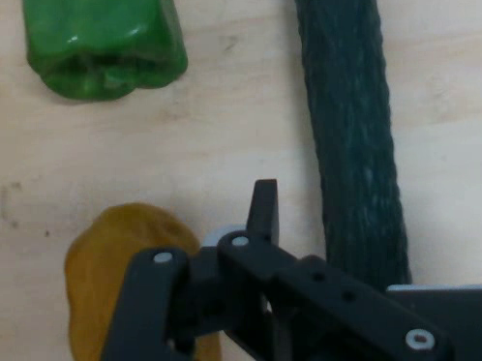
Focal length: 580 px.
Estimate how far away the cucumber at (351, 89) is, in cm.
26.1
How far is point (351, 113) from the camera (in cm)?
25.7
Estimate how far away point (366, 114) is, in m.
0.256
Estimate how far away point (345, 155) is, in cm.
25.3
